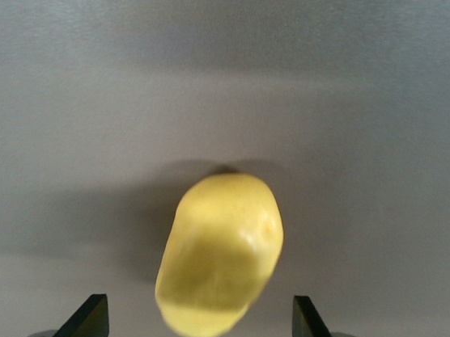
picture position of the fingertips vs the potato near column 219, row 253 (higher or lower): lower
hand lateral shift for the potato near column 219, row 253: right 1.0 cm
